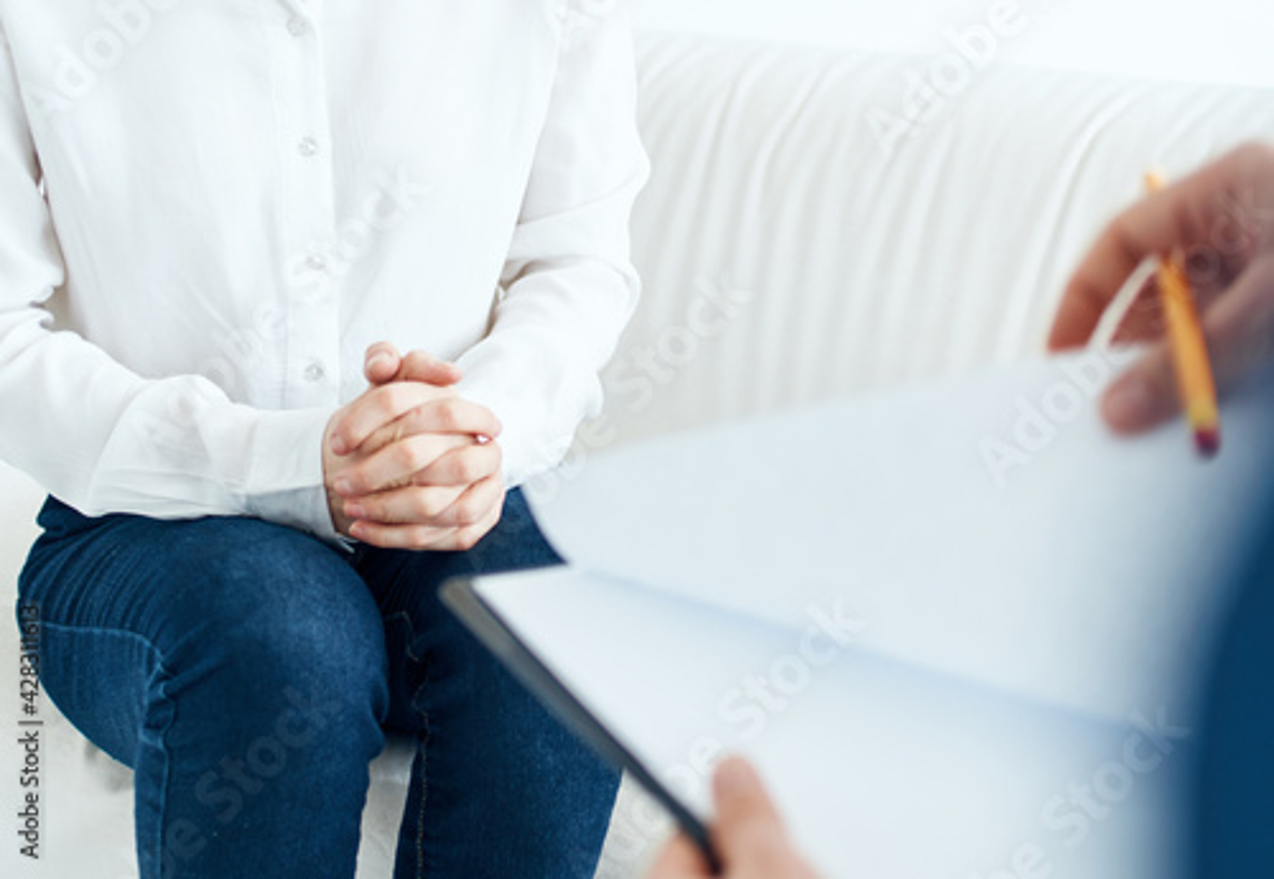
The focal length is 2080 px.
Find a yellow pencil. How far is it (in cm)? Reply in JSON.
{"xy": [1188, 347], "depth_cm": 75.2}
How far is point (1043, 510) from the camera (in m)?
0.80
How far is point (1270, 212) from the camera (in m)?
0.75
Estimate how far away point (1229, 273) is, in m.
0.75
